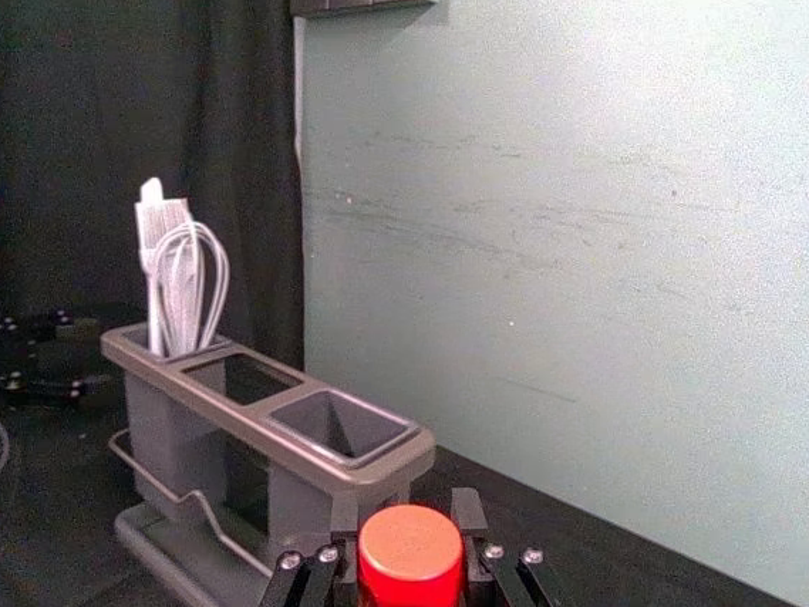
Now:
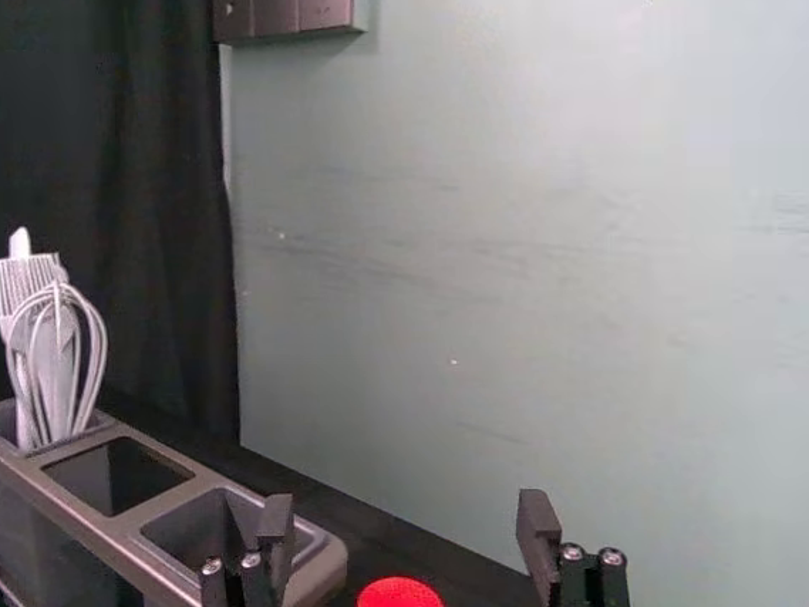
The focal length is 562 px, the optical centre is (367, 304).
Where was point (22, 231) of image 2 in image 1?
[153, 180]
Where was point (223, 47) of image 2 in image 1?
[298, 20]
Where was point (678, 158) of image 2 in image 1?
[745, 126]
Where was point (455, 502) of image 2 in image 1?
[507, 456]
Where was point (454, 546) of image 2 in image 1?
[510, 480]
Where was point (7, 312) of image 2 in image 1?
[148, 246]
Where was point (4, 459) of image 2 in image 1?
[150, 364]
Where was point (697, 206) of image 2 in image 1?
[761, 174]
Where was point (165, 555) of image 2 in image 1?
[294, 431]
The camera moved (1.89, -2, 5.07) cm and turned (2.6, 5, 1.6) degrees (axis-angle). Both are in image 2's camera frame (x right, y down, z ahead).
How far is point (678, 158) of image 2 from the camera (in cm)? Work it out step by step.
Same point in image 1: (745, 126)
Lens distortion: small
With the camera's turn undone = (745, 126) rotated by (-2.6, -5, -1.6) degrees = (669, 153)
Parallax in x = 669 - 678 = -9 px, too small to triangulate
Depth ≈ 56.7 cm
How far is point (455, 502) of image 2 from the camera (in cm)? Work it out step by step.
Same point in image 1: (507, 456)
Lens distortion: small
With the camera's turn undone = (507, 456) rotated by (-2.6, -5, -1.6) degrees = (462, 477)
Parallax in y = 477 - 502 = -25 px
Pixels from centre = 477 - 304 = 173 px
Depth = (focal length · move down - pixels from centre · move ahead) / parallax = (562 · (-2) - 173 · 5.07) / (-25) = (-1124 - 877.11) / (-25) = -2001.11 / (-25) = 80.0 cm
